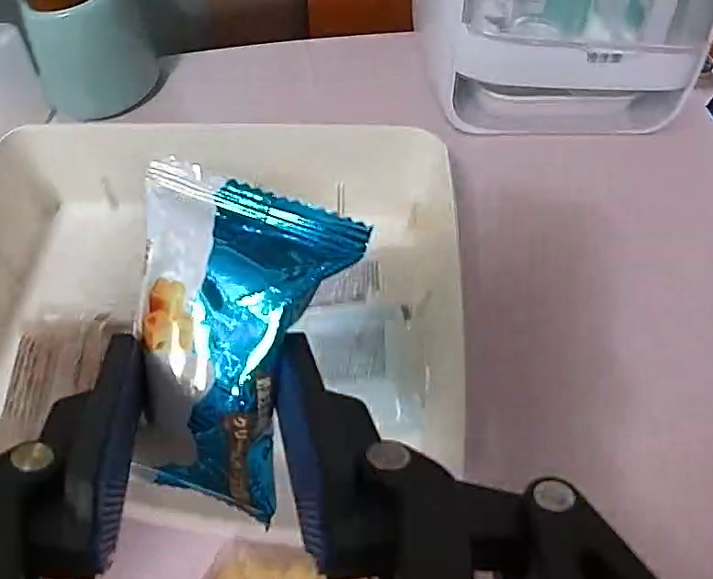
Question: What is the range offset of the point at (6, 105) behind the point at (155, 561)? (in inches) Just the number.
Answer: 5.4

